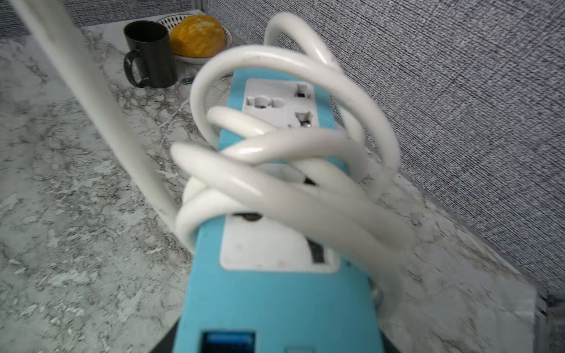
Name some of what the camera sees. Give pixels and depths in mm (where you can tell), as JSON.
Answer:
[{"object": "bowl", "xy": [225, 37]}, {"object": "black mug", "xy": [151, 55], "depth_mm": 423}]

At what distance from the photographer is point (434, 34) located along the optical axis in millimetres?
322

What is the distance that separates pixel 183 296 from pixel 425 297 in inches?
15.36

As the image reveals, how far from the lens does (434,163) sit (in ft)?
1.292

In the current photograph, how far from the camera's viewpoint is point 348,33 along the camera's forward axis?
1.359ft

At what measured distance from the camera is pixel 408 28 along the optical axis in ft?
1.125

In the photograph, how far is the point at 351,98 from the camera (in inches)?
2.70

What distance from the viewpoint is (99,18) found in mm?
579

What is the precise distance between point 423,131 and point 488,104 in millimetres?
93

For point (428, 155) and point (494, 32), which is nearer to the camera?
point (494, 32)

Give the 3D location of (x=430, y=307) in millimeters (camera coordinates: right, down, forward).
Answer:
(259, 212, 329)

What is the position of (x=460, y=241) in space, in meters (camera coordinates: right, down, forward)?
(0.382, 0.134, 0.407)

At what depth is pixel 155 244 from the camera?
29.5 cm

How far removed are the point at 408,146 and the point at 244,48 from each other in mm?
452

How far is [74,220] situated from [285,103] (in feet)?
1.229

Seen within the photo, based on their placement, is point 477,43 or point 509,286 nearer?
point 477,43

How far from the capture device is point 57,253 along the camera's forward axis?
26.6 cm

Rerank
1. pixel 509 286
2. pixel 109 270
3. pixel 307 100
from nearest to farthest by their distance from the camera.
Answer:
1. pixel 307 100
2. pixel 109 270
3. pixel 509 286
